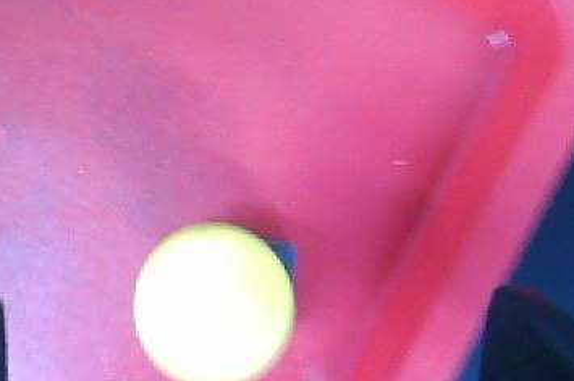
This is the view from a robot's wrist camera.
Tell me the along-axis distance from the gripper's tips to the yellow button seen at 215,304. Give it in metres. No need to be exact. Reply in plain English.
It's 0.07 meters.
